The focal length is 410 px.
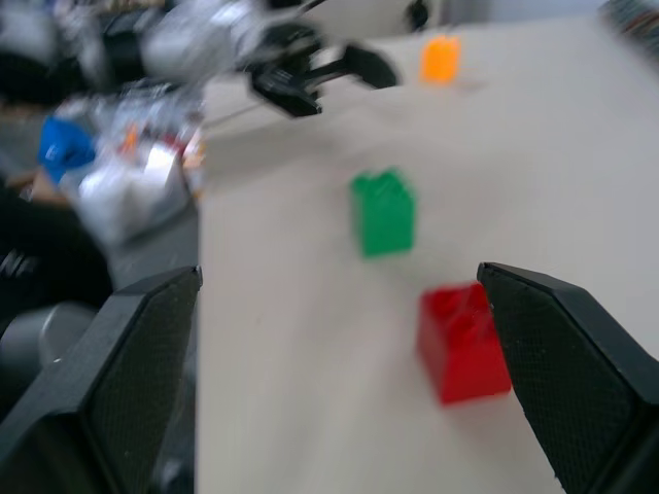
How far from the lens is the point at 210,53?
13.12 inches

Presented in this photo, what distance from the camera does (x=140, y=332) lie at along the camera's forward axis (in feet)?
0.223

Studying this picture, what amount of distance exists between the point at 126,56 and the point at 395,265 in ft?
0.900

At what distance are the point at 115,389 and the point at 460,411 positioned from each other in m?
0.148

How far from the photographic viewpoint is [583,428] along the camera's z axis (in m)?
0.065

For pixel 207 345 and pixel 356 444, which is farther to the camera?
pixel 207 345

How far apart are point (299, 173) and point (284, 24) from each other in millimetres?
124

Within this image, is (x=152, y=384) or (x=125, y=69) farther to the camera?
(x=125, y=69)

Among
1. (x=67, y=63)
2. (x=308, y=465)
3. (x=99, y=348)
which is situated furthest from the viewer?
(x=67, y=63)

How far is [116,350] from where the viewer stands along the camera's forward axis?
0.061 m

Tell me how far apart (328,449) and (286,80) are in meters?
0.283

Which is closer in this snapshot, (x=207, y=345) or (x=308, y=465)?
(x=308, y=465)

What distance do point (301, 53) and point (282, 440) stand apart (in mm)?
300

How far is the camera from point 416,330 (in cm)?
20.5

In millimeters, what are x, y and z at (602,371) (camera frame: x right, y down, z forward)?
(43, 19, 61)

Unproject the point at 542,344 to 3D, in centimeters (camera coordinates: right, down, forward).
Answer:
(4.1, 1.9, 7.6)

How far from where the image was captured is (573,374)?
0.067m

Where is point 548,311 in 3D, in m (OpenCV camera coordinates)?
(0.041, 0.012, 0.074)

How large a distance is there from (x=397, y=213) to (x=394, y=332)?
6.8cm

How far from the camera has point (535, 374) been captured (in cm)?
7.8

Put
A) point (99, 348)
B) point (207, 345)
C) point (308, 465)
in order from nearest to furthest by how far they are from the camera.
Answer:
point (99, 348), point (308, 465), point (207, 345)

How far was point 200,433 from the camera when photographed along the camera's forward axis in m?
0.176

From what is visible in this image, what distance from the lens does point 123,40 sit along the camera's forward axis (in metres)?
0.325
